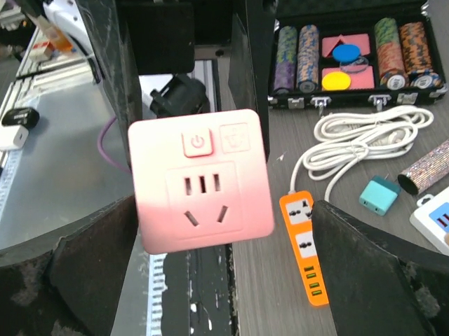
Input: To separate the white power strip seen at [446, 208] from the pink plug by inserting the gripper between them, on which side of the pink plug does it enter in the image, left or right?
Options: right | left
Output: right
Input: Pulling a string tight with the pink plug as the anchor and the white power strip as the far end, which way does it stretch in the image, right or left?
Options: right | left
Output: right
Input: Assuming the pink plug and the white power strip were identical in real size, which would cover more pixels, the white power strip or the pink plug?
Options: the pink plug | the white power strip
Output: the pink plug
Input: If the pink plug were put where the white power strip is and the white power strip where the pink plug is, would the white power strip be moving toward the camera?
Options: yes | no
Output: yes
